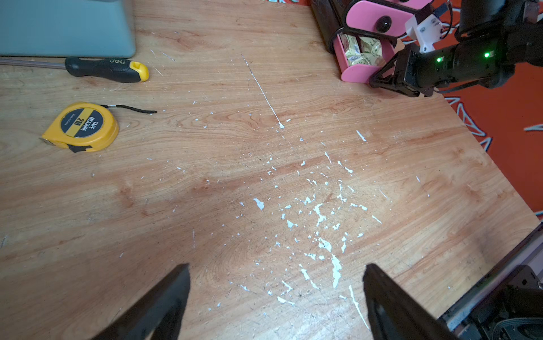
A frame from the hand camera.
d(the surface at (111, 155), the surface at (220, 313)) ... 226 mm
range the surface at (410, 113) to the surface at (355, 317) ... 447 mm
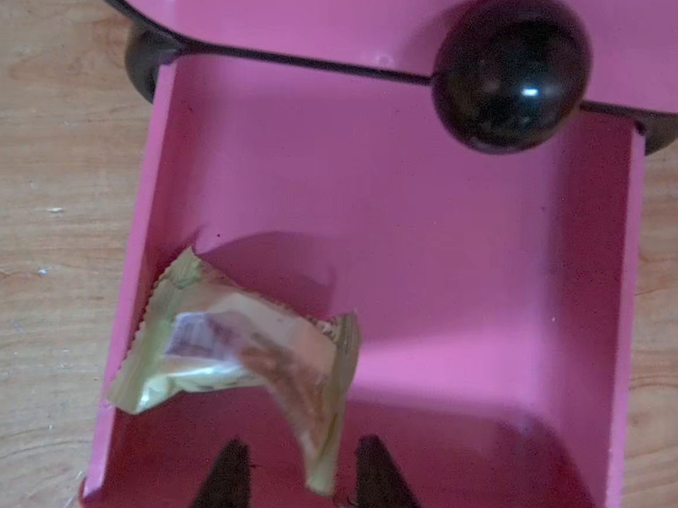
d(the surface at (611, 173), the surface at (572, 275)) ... 38 mm
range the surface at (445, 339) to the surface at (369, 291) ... 36 mm
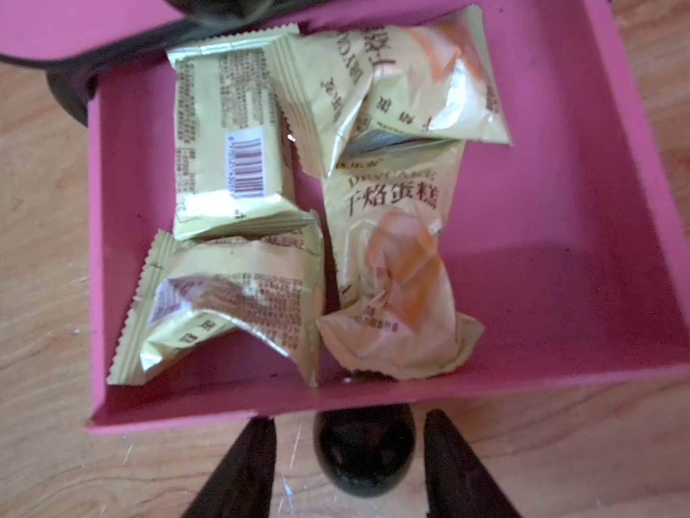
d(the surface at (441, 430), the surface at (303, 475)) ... 68 mm
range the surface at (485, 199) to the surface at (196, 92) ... 107 mm
